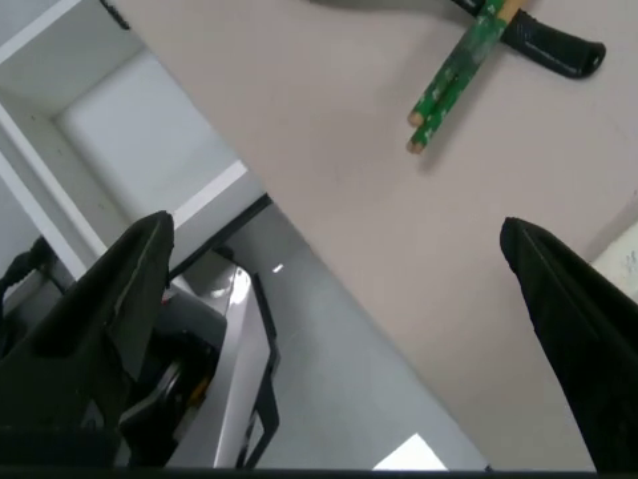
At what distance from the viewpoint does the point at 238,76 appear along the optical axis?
24.7 centimetres

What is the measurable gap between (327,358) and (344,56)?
0.854 metres

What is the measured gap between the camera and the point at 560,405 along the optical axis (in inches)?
9.43

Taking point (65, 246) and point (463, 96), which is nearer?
point (463, 96)

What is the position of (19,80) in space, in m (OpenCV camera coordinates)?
(-0.399, -0.212, 0.569)

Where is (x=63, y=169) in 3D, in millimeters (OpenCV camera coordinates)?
(-344, -94, 578)

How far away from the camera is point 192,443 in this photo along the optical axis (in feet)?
2.555

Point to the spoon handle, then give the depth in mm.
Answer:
[556,48], 245 mm

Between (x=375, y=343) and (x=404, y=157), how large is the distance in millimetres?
815

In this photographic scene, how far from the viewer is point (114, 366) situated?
8.6 centimetres

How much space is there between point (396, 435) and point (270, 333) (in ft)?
1.369

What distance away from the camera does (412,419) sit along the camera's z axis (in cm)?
100.2

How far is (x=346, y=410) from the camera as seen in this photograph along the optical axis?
1.012 metres

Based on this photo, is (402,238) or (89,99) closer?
(402,238)

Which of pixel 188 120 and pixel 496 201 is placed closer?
pixel 496 201

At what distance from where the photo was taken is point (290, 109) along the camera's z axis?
0.247 m

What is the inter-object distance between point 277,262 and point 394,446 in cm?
49.8

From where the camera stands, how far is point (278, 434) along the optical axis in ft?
3.352
